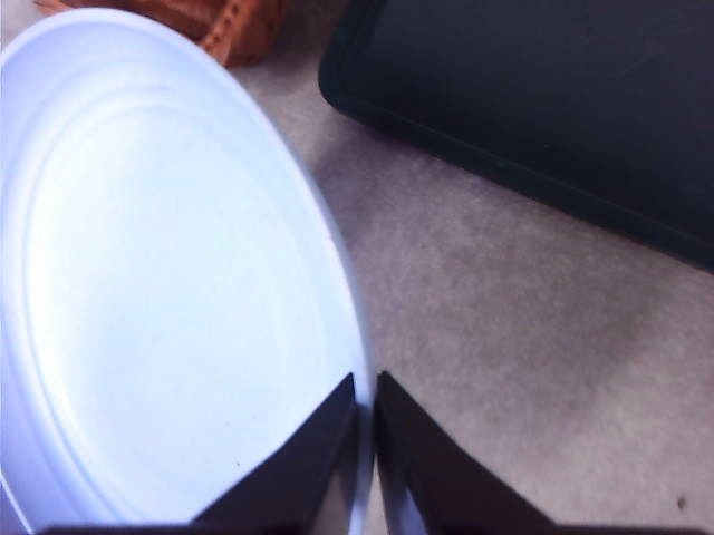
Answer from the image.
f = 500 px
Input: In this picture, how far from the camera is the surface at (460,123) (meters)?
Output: about 0.269 meters
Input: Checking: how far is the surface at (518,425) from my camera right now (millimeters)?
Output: about 243 millimeters
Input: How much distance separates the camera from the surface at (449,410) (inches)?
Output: about 10.1 inches
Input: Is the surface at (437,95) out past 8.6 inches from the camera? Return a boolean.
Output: true
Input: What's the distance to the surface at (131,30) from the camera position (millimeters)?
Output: about 128 millimeters
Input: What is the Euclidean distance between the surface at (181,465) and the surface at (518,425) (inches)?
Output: about 6.1 inches
